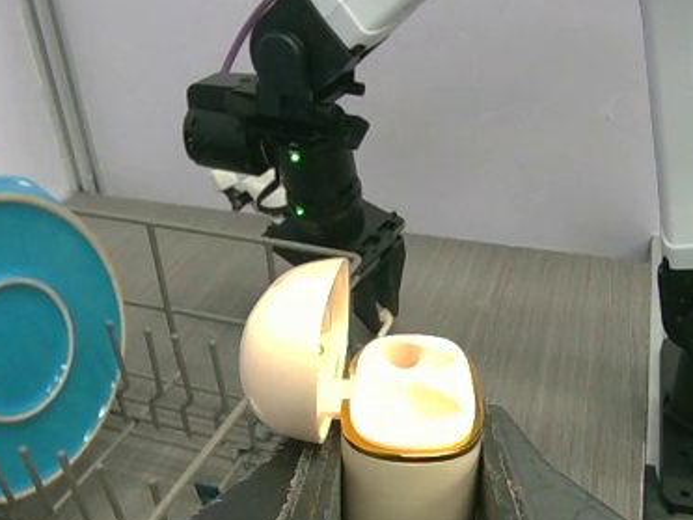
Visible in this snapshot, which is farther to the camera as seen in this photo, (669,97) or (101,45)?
(101,45)

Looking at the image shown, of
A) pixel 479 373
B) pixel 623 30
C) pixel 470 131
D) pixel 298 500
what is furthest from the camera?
pixel 470 131

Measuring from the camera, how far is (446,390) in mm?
116

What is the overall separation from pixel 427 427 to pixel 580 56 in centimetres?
69.7

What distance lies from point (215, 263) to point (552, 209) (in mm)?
373

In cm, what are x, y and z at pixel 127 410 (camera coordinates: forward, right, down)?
(56.4, -16.4, 11.5)

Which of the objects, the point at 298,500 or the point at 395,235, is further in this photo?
the point at 395,235

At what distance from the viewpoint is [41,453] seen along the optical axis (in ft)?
1.433

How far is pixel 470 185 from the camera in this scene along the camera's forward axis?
0.830 m

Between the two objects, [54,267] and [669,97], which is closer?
[669,97]

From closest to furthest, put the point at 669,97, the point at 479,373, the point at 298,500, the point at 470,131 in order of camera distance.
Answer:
the point at 298,500, the point at 669,97, the point at 479,373, the point at 470,131

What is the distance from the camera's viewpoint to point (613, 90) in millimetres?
730

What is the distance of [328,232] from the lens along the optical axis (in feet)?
1.848

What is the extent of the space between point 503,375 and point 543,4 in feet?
1.223

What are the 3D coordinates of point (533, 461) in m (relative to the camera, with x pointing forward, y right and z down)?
(0.102, 0.027, 0.029)

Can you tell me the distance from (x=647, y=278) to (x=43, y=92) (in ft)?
2.428

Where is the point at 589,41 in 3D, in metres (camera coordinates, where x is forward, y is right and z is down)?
(0.718, 0.240, -0.215)

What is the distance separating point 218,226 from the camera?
874 millimetres

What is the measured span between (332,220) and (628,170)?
0.376 m

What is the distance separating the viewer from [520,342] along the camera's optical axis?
24.80 inches

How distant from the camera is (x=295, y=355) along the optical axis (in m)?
0.105

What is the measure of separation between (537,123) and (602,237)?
0.149 meters

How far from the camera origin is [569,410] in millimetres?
545
